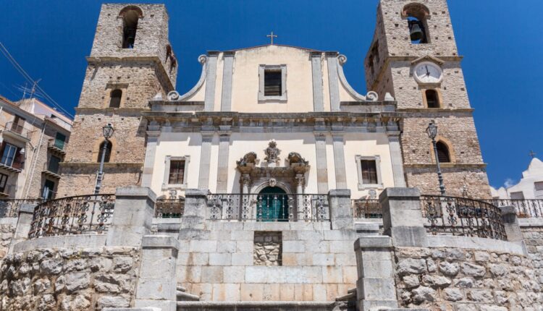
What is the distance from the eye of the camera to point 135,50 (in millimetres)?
24766

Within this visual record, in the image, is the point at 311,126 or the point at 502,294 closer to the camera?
the point at 502,294

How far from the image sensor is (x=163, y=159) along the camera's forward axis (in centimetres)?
1814

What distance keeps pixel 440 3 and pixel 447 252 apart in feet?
80.8

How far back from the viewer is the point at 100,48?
24844 millimetres

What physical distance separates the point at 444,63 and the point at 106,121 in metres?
20.9

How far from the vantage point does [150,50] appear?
2477 centimetres

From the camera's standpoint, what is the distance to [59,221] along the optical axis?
884cm

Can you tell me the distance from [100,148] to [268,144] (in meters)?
10.0

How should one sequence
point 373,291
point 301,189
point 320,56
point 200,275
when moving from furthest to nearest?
point 320,56, point 301,189, point 200,275, point 373,291

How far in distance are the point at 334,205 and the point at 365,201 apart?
8.15 m

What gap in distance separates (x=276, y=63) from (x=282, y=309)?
51.8 feet

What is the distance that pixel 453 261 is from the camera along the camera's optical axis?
6.65 m

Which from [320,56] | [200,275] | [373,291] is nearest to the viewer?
[373,291]

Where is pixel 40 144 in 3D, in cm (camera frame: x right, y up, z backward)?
(-1884, 91, -3095)

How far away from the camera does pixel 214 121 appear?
61.2ft

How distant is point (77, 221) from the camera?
8.71 metres

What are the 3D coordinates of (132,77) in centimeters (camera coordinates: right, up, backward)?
(-867, 484, -2364)

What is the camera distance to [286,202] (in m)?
15.9

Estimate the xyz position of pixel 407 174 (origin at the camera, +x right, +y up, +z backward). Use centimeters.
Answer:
(738, -104, -2056)

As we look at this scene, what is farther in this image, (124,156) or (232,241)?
(124,156)

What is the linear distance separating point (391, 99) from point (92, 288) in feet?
53.9

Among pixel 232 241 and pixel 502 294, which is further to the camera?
pixel 232 241
